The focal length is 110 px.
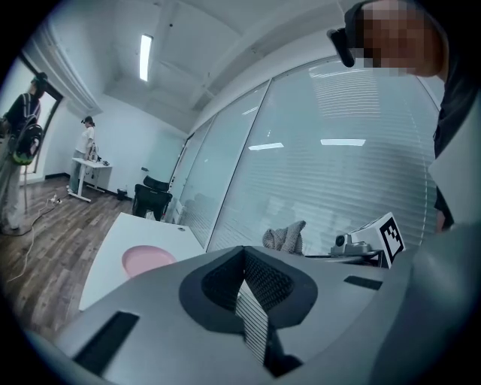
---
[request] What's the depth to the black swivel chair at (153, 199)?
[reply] 132 cm.
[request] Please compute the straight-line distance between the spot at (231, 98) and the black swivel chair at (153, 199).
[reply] 184 cm.
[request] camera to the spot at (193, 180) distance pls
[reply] 136 cm.
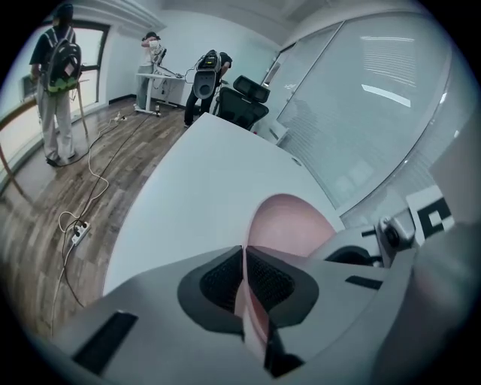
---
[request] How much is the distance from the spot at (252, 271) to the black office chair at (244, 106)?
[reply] 124 cm.
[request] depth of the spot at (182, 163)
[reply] 18 cm.
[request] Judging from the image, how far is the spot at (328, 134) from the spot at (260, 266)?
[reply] 75 cm.
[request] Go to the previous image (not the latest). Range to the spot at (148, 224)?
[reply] 72 cm.
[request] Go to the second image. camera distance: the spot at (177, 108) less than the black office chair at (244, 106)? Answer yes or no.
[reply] No.
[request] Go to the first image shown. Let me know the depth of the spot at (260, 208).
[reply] 56 cm.
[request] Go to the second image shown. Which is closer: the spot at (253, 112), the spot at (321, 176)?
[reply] The spot at (321, 176).
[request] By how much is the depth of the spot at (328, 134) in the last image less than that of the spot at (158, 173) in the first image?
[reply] 226 cm.
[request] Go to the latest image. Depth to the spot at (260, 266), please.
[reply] 8 cm.
